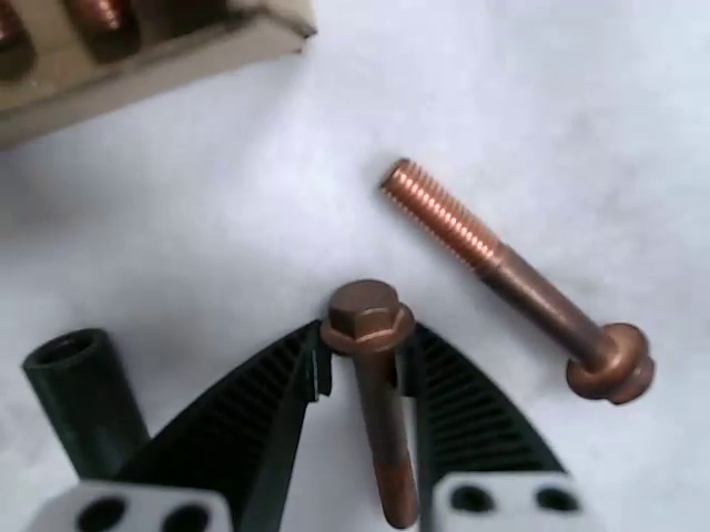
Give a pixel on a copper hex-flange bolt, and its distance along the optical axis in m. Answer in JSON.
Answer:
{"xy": [377, 427], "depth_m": 0.123}

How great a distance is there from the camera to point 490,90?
102mm

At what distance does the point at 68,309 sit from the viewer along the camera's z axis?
12.0 cm

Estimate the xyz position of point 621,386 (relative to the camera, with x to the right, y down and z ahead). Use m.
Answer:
(0.060, 0.027, 0.112)

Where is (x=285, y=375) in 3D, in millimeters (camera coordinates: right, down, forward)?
(-15, 24, 108)

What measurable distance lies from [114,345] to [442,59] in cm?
10.0

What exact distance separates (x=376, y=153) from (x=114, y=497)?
0.255 ft

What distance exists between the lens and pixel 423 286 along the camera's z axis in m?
0.119

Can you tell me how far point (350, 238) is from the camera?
0.373ft

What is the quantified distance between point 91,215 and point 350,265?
5.8 cm

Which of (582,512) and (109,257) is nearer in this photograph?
(582,512)

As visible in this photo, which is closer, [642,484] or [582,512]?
[582,512]

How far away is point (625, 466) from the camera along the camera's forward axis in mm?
140

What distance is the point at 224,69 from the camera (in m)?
0.092

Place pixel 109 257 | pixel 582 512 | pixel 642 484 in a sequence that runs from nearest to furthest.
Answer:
1. pixel 582 512
2. pixel 109 257
3. pixel 642 484

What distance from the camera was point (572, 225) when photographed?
0.371ft

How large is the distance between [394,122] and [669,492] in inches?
5.19

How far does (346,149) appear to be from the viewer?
10.6cm
